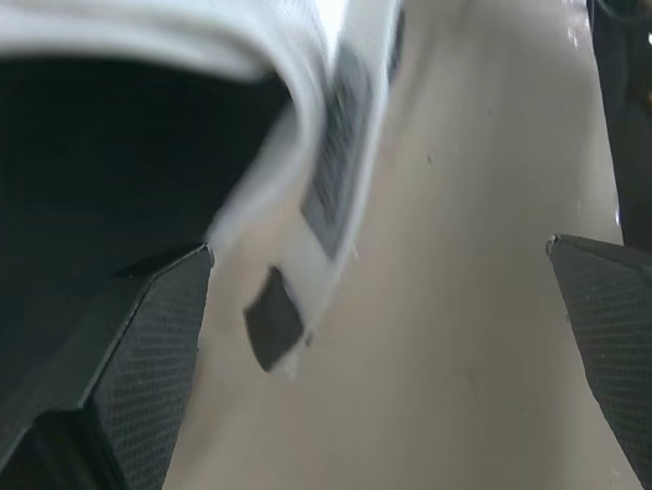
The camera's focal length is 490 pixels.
extra camera distance the spot at (407, 235) compared to the spot at (255, 402) (millimeters): 51
extra camera distance the spot at (349, 479) compared to the spot at (561, 248) (millimeters): 28
extra camera distance the spot at (458, 295) compared to the spot at (437, 413) (millimeters): 27
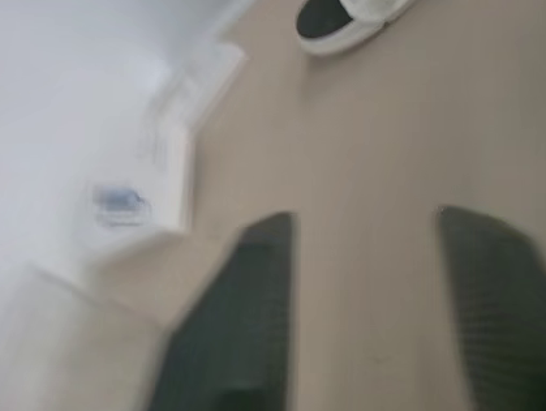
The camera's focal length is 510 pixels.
extra camera distance the spot at (129, 193) compared to the spot at (271, 266) (millimeters): 440
extra camera distance the spot at (114, 223) compared to the spot at (287, 111) (millimeters): 90
extra camera distance the spot at (163, 231) compared to the spot at (510, 277) (millimeters): 374
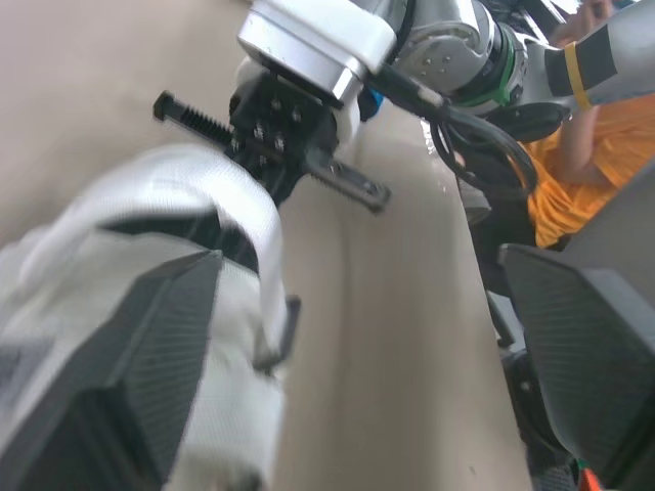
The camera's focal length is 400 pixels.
extra camera distance the spot at (312, 115) compared to the spot at (197, 384) (millimeters): 91
